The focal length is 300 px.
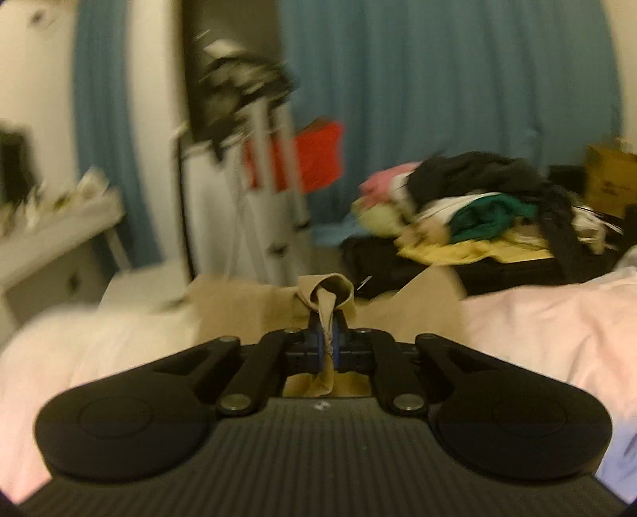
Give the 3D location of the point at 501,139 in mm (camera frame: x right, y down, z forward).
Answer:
(745, -454, 1019)

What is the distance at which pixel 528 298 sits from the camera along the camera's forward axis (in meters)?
0.260

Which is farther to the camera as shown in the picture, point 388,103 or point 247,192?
point 388,103

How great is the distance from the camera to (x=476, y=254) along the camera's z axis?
2.368ft

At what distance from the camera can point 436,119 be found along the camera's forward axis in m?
1.053

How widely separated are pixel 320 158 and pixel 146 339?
697 mm

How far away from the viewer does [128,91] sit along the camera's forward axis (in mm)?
1158

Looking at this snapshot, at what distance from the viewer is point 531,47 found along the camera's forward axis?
0.806 metres

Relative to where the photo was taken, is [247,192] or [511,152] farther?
[511,152]

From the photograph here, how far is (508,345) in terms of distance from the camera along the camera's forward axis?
0.696 feet

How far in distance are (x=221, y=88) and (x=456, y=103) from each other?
916mm

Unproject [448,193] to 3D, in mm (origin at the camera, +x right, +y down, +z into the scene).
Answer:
(352, -151, 770)

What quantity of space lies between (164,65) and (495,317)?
1661 millimetres

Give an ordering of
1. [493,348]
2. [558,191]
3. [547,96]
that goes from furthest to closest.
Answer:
[547,96] > [558,191] > [493,348]

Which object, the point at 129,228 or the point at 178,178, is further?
the point at 129,228

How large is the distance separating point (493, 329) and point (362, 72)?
110.1 centimetres

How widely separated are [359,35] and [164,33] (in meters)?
1.013

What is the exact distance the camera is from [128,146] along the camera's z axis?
1.233 metres

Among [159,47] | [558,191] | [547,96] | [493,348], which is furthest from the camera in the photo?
[159,47]

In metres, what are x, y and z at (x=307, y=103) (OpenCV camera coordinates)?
(-0.064, -0.573, 1.083)

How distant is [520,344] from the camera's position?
207 mm

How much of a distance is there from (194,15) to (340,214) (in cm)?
137.8

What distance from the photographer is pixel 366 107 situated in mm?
1072
